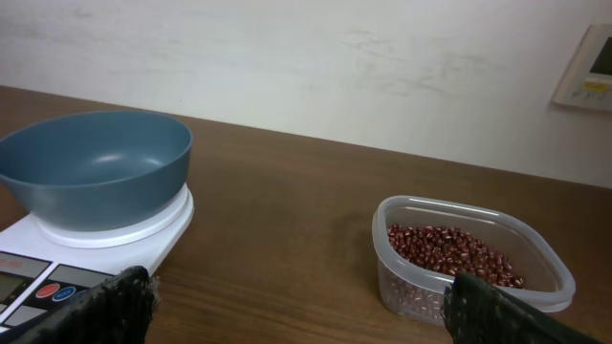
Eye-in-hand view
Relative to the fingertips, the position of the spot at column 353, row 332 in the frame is lower.
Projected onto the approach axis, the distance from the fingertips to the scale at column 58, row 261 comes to 141 millimeters.
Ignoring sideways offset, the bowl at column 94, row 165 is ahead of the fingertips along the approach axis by 262 millimeters.
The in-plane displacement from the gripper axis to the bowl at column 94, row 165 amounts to 250 millimeters left and 74 millimeters down.
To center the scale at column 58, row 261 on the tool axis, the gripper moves 217 millimeters left and 114 millimeters down.
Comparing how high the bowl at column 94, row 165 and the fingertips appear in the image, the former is higher.
